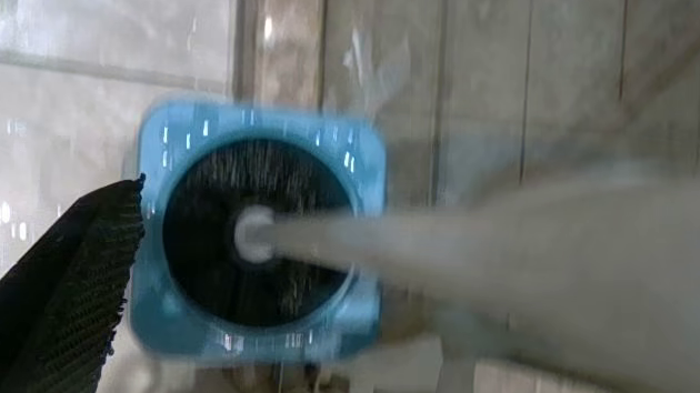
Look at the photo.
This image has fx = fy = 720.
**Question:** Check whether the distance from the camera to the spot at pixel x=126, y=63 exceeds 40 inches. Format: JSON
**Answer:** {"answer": false}

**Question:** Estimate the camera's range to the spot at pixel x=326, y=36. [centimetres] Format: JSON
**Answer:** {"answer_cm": 43.4}

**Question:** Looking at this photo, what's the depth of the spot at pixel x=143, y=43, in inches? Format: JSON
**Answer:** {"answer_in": 17.4}

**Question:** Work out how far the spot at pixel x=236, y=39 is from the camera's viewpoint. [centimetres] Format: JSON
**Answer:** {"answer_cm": 46.3}

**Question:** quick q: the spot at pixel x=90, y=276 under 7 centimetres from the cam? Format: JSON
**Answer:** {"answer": false}

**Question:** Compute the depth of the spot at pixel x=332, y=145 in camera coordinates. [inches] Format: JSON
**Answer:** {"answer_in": 11.7}

